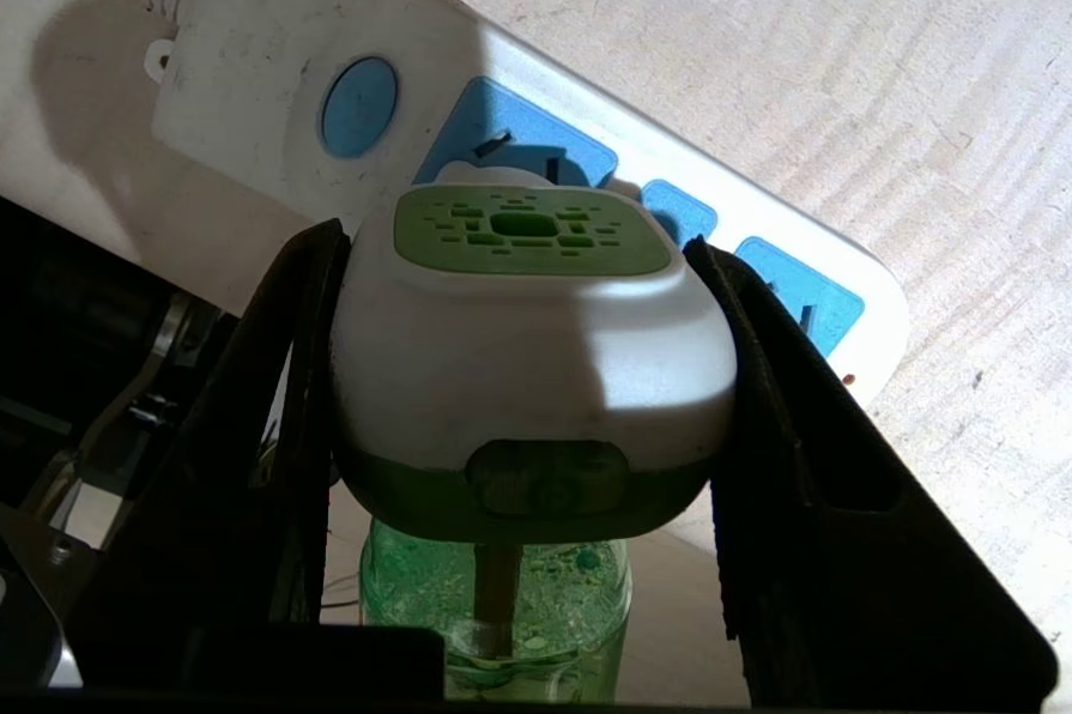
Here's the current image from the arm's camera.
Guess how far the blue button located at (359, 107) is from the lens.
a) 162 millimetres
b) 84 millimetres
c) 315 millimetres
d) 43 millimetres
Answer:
a
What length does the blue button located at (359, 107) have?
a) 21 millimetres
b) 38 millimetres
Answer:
a
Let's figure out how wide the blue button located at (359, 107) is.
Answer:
14 millimetres
